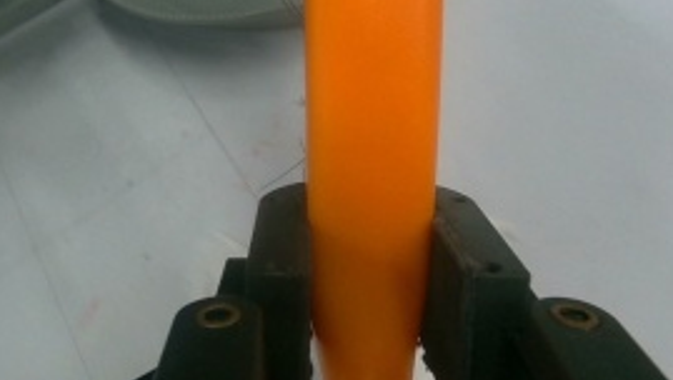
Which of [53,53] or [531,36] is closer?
[531,36]

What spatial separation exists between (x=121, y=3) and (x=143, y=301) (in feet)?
0.409

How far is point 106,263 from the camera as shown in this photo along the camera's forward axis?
21.8 centimetres

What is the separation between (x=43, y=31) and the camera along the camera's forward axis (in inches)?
10.53

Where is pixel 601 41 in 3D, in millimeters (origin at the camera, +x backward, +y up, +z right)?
(-221, 59, 105)

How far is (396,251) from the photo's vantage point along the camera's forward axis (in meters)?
0.090

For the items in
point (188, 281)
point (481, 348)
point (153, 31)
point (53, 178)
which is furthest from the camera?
point (153, 31)

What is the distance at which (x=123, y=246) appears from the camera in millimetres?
220

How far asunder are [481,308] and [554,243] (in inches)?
5.16

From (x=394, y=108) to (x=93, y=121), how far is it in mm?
200

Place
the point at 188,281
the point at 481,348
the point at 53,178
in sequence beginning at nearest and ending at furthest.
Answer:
the point at 481,348 → the point at 188,281 → the point at 53,178

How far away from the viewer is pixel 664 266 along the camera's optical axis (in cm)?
18.5

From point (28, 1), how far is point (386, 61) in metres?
0.215

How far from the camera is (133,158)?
0.234 meters

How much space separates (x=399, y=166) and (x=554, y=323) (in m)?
0.033

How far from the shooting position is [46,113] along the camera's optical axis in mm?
250

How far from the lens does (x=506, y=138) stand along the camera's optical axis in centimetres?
21.2

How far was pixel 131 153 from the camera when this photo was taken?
23.5 centimetres

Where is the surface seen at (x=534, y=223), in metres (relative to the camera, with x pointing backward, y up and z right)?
(-0.198, -0.012, 0.071)

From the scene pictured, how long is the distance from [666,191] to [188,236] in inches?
6.99

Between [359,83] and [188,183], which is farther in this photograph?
[188,183]

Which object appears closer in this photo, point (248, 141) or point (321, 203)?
point (321, 203)

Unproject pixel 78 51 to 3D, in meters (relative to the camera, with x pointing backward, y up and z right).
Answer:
(-0.261, 0.068, -0.126)
